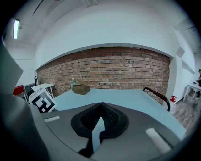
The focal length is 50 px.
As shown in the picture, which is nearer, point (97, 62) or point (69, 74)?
point (97, 62)

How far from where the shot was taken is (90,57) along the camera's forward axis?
2.418 ft

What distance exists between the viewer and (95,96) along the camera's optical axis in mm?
540

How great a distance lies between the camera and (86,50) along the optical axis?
725 millimetres

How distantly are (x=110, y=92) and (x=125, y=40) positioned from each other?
740 millimetres

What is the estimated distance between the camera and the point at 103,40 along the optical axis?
529 millimetres

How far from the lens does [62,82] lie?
966 millimetres

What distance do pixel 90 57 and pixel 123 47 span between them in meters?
0.550

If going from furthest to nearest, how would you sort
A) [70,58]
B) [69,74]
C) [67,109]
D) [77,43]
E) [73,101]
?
[69,74] > [70,58] > [77,43] > [73,101] > [67,109]

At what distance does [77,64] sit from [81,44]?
1.136 ft

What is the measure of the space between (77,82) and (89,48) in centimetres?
64.6

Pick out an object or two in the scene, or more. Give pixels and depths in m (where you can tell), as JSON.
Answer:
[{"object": "box", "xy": [81, 89], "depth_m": 0.568}, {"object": "red grip", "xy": [157, 94]}]

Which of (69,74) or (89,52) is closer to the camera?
(89,52)

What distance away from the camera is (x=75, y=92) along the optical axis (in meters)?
0.609

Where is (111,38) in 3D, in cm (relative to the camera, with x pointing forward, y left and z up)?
(50.3, -13.2, 55.1)

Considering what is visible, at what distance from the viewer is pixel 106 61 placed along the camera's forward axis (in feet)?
2.294

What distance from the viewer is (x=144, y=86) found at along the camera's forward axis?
0.642 m

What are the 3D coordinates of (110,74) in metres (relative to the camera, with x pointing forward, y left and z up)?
(0.723, -0.150, 0.084)
